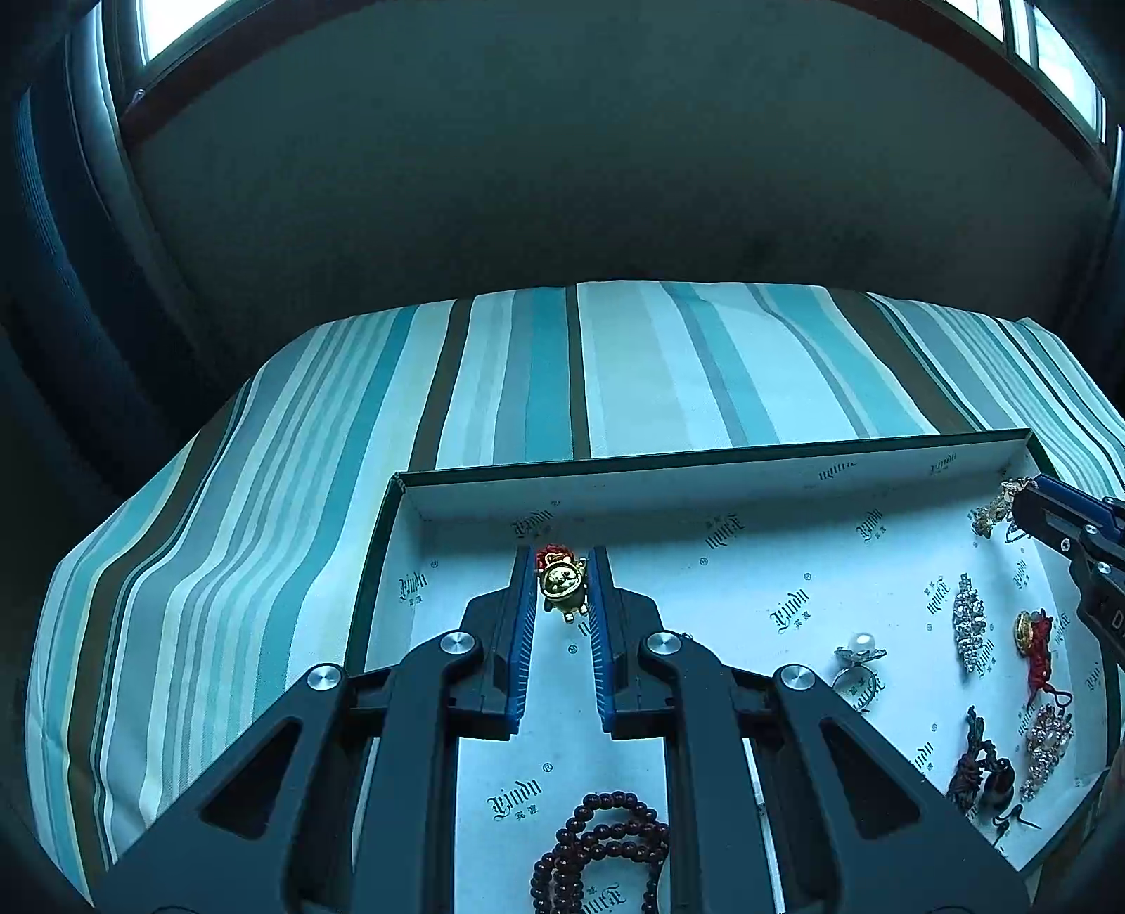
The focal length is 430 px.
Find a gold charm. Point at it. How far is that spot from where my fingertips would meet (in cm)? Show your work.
Where the fingertips would meet: at (561, 568), depth ≈ 13.1 cm
Gold charm: at (560, 569), depth ≈ 12.5 cm
Ahead = object depth - fingertip depth = 12.5 - 13.1 = -0.6 cm
Right of the fingertips ≈ 0.0 cm
Down from the fingertips ≈ -0.1 cm
Total distance = √(ahead² + right² + down²) = √((-0.6)² + 0.0² + (-0.1)²) = 0.6 cm
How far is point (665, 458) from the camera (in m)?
0.152
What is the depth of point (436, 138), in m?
0.391
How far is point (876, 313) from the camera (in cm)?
28.6
